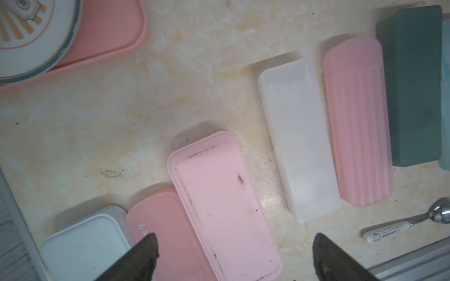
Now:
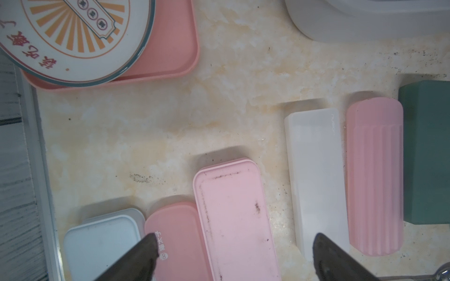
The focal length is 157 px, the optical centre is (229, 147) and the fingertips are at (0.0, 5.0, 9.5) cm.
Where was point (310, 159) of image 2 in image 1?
[289, 119]
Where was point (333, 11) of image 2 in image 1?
out of view
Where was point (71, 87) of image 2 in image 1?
[6, 85]
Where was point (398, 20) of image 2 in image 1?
out of view
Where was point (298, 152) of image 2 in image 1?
[275, 114]
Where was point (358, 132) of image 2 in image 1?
[337, 81]
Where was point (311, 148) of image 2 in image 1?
[289, 107]
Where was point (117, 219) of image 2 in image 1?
[94, 219]
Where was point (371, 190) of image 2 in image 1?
[358, 142]
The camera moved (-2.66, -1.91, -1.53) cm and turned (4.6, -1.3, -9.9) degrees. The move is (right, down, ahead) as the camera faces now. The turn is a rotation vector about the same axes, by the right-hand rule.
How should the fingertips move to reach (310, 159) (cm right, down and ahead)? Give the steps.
Same point in image 1: (289, 119)
Lens distortion: small, but non-square pixels can throw off triangulation
Depth by eye ≈ 22.2 cm
Right of the camera ≈ 11.3 cm
Down from the camera ≈ 1.5 cm
Offset = (right, down, depth) - fingertips = (11.3, 1.5, 22.2) - (0.0, 5.0, 9.5) = (11.3, -3.5, 12.7) cm
Between the fingers? no
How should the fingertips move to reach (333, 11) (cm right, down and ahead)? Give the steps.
Same point in image 1: out of view, so can't triangulate
Depth by eye ≈ 15.0 cm
Right of the camera ≈ 9.9 cm
Down from the camera ≈ -12.2 cm
Offset = (right, down, depth) - fingertips = (9.9, -12.2, 15.0) - (0.0, 5.0, 9.5) = (9.9, -17.2, 5.5) cm
Between the fingers? no
